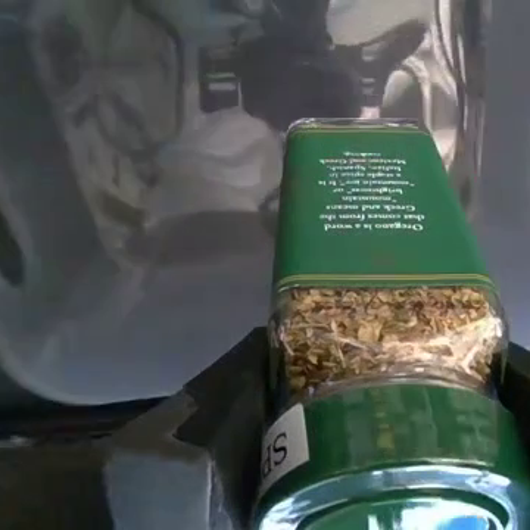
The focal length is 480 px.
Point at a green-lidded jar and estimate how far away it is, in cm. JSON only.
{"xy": [393, 451], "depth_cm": 6.2}
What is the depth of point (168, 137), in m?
0.202
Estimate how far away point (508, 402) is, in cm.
8.6
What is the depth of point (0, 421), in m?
0.273
